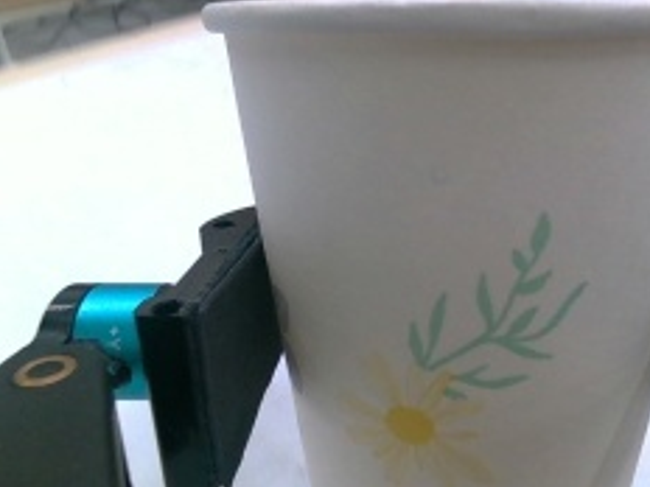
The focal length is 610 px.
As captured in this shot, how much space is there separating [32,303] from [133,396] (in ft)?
0.441

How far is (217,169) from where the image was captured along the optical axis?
0.263 meters

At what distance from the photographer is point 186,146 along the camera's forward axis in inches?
10.98

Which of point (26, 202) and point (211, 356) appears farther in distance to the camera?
point (26, 202)

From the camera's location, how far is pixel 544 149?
2.31 inches

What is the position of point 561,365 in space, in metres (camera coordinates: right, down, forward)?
(0.029, 0.015, 0.072)

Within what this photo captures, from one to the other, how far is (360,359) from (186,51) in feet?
1.062

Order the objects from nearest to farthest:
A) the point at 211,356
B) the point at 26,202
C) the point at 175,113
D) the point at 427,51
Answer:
1. the point at 427,51
2. the point at 211,356
3. the point at 26,202
4. the point at 175,113

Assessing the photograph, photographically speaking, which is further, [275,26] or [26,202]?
[26,202]

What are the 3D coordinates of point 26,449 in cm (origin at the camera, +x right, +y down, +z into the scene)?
(-2.7, 1.9, 6.0)

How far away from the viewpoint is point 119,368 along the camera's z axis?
0.083m

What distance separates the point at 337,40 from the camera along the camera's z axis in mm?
61

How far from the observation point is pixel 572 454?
79mm

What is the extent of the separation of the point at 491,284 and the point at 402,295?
1.1 centimetres

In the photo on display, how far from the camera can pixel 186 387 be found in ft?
0.256

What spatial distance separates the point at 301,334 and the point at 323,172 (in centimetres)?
2.8

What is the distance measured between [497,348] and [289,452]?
9.9 cm

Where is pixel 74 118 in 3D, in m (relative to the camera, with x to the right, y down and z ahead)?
(-0.114, -0.058, 0.300)

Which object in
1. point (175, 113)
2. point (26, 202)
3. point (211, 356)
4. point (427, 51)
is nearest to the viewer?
point (427, 51)

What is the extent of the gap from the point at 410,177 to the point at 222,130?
0.239 metres

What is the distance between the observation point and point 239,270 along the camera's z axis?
0.087 meters

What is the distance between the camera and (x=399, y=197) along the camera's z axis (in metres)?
0.065

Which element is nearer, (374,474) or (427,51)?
(427,51)
